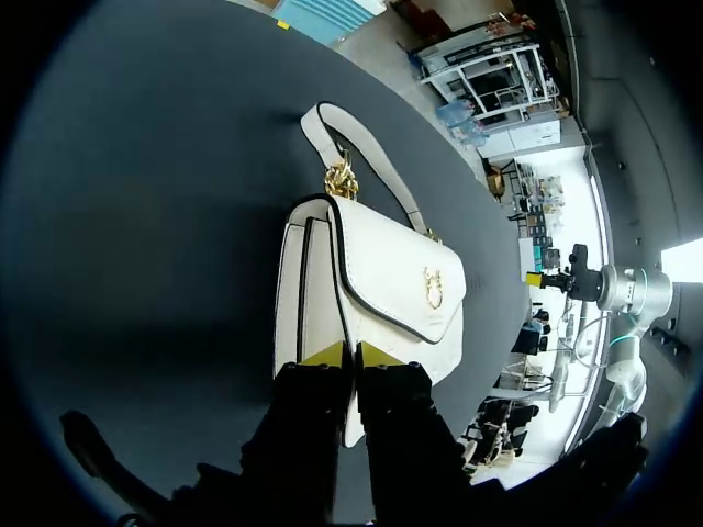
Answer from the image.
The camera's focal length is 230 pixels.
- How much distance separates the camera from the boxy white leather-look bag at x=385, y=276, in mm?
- Looks like 135 mm.
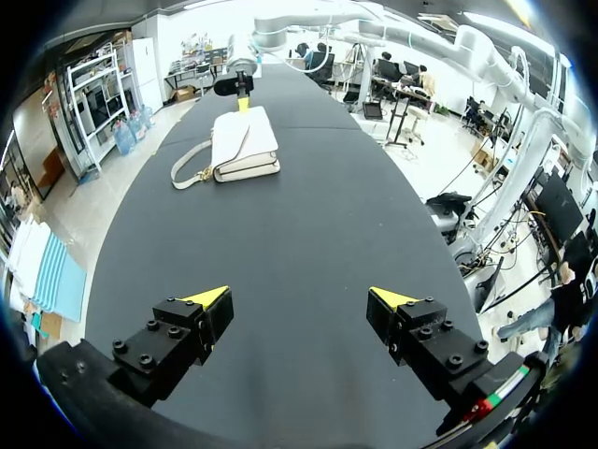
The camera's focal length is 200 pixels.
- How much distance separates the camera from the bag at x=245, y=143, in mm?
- Looks like 363 mm.
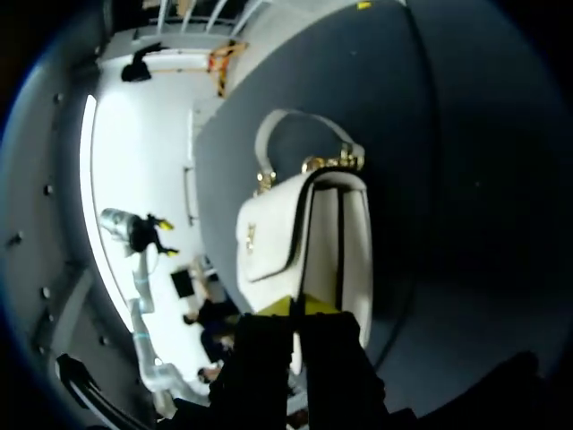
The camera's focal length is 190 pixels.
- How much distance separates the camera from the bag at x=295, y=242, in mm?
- Looks like 120 mm.
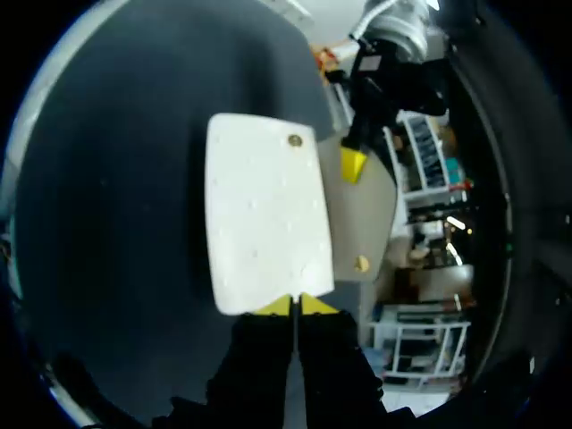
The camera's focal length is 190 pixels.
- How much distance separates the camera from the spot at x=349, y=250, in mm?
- Looks like 214 mm.
